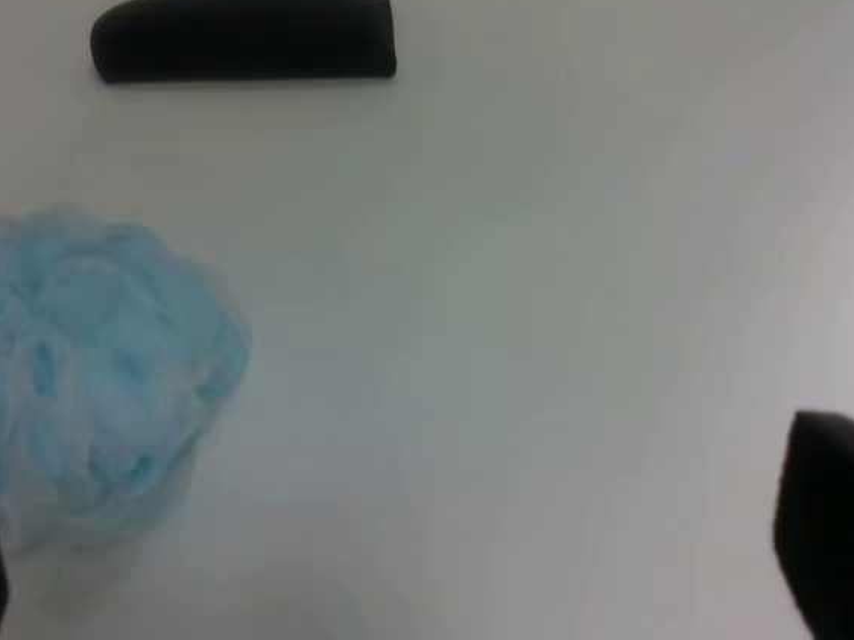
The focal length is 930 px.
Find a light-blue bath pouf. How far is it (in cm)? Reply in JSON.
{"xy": [98, 350], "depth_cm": 32.5}
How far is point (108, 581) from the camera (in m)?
0.38
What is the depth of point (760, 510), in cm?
38.2
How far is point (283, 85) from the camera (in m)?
0.54
